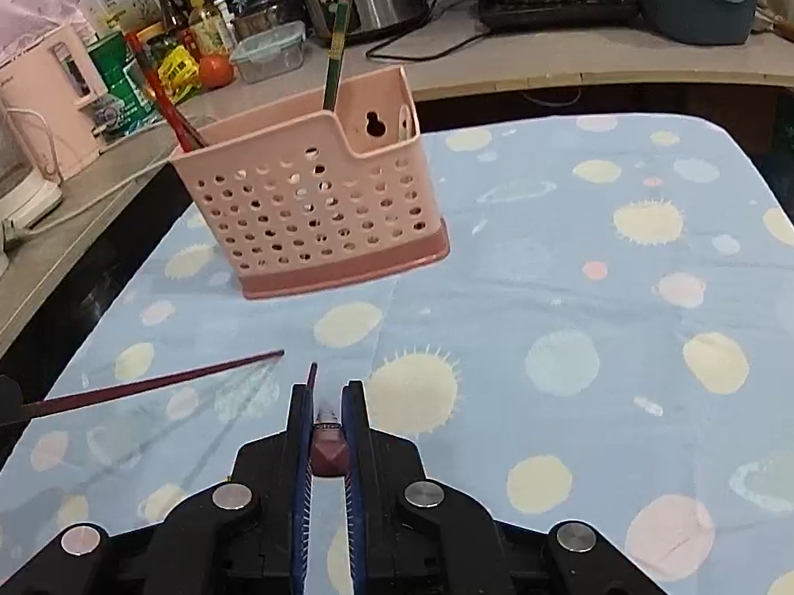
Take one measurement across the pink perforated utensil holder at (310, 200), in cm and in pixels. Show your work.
Real span ≈ 15.8 cm
Edges: (283, 100), (338, 285)
Span in pixels = √((338 - 283)² + (285 - 100)²) = 193 px
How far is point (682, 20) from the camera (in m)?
0.491
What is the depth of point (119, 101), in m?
0.830
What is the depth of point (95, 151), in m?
0.761
